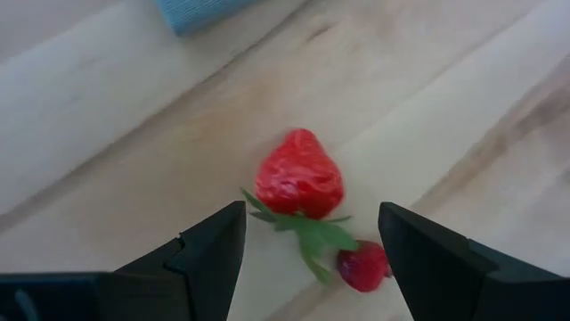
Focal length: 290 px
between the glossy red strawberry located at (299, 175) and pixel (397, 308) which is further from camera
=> That's pixel (397, 308).
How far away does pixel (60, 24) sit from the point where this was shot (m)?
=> Somewhere near 0.09 m.
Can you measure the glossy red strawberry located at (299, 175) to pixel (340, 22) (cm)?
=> Roughly 7 cm.
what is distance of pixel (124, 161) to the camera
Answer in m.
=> I'd estimate 0.10 m.
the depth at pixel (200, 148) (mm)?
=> It's about 110 mm away.
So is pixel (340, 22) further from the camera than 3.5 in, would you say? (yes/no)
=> Yes.
